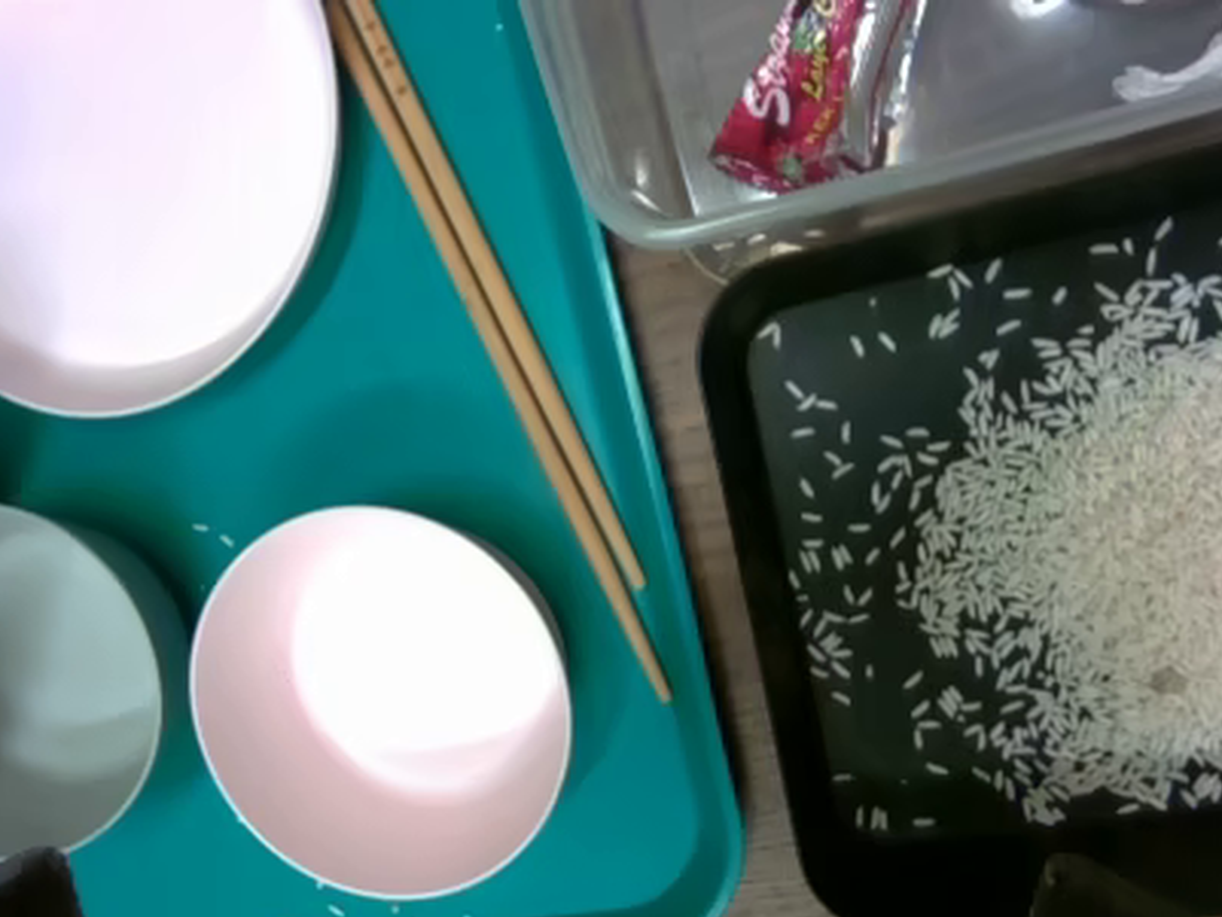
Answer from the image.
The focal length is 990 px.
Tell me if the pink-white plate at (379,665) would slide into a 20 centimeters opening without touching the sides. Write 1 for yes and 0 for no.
1
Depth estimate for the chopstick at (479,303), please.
Maybe 30.4 centimeters.
